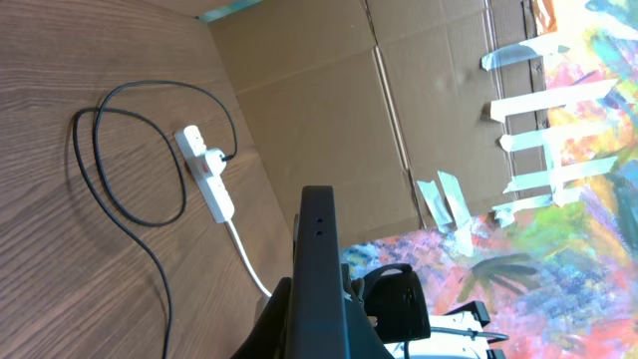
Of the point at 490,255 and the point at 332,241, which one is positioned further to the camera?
the point at 490,255

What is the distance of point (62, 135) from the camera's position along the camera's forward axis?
39.3 centimetres

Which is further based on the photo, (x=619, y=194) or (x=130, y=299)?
(x=619, y=194)

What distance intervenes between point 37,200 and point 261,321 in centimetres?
40.3

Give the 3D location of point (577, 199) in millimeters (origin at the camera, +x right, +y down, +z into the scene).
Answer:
(813, 63, 1011)

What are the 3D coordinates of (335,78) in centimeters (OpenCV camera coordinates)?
(4.5, -29.2, 93.0)

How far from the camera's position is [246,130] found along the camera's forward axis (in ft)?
3.253

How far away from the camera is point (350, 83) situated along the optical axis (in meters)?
0.932

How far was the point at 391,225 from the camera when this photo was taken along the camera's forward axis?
108.3cm

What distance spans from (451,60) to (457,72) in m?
0.038

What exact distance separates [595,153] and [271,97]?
98.6 cm

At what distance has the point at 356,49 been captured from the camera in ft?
2.952

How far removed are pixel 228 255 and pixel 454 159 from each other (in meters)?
0.709

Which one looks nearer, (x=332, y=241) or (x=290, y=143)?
(x=332, y=241)

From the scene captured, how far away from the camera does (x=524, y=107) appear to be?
92.8 centimetres

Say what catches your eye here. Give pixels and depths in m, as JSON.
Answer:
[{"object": "phone", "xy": [318, 264], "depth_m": 0.085}]

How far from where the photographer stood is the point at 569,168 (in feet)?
3.212

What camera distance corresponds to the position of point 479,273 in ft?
3.689
